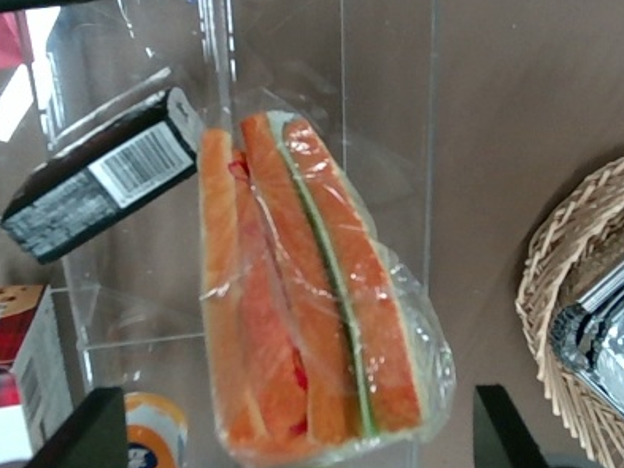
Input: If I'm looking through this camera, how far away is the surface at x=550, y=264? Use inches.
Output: around 15.2 inches
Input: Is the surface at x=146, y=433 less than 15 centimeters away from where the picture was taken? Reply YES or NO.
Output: NO
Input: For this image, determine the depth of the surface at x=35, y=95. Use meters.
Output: around 0.344 meters
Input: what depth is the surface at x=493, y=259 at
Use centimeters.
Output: around 43.5 centimeters
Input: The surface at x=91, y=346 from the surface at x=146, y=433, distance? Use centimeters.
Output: around 12.6 centimeters
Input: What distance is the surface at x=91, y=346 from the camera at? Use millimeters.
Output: around 412 millimeters
